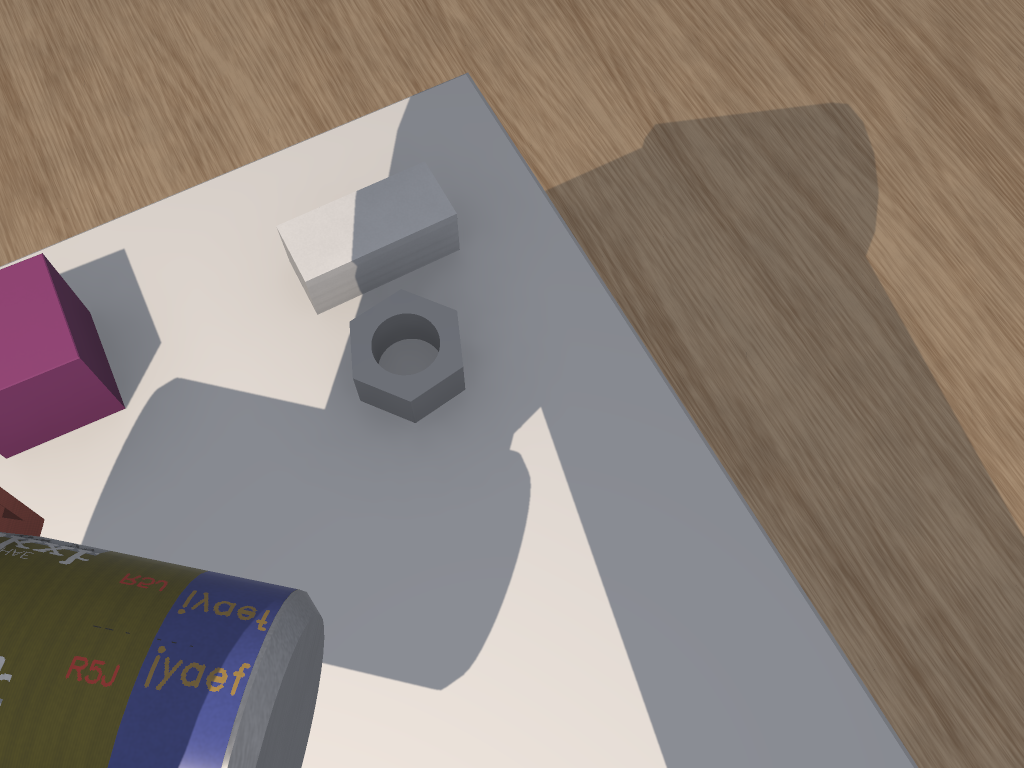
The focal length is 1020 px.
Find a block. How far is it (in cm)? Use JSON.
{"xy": [370, 237], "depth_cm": 37.1}
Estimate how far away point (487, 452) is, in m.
0.365
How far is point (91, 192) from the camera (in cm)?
131.6
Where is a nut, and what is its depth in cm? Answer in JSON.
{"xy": [397, 327], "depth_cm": 37.2}
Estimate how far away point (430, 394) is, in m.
0.356
